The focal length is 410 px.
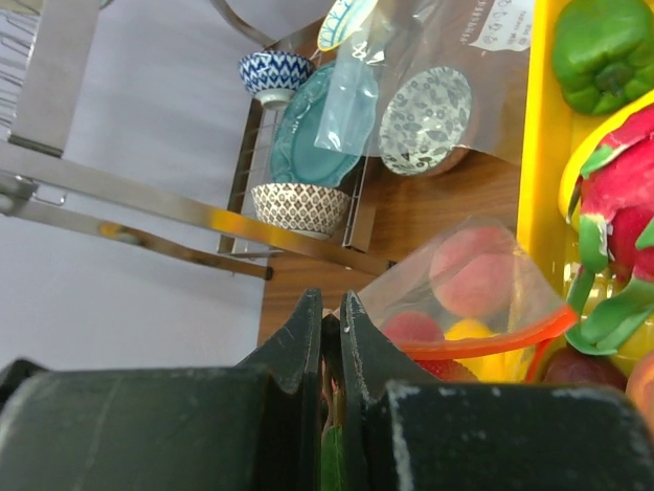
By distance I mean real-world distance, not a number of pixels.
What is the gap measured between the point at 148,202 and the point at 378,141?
0.829ft

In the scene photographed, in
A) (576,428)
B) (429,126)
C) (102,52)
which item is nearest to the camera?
(576,428)

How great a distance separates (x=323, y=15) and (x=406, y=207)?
40.1cm

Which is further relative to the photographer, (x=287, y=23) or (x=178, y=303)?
(x=287, y=23)

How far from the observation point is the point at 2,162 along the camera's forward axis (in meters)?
0.26

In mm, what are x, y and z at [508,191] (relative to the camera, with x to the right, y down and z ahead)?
(172, -52, 387)

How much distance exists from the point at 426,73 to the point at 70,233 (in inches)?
19.09

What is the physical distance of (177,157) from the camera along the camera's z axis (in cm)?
64.9

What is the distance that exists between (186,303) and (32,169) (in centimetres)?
39.2

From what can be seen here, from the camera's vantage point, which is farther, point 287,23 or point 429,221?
point 287,23

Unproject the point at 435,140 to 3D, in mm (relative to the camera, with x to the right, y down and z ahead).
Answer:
(121, -116, 455)

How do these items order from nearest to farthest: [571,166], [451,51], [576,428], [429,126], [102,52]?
[576,428], [571,166], [451,51], [429,126], [102,52]

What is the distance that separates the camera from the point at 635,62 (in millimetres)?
280

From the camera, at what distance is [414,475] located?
0.094 feet

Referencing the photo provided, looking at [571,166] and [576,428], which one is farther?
[571,166]

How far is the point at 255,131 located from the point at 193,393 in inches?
27.12

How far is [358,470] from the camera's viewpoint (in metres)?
0.06

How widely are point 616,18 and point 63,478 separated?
0.37 m

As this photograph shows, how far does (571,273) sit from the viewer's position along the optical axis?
320 mm

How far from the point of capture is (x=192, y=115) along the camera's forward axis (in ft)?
2.20

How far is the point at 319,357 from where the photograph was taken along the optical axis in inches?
3.48

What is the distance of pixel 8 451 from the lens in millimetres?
30

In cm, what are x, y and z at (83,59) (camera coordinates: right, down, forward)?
(-16.9, -12.9, 28.7)
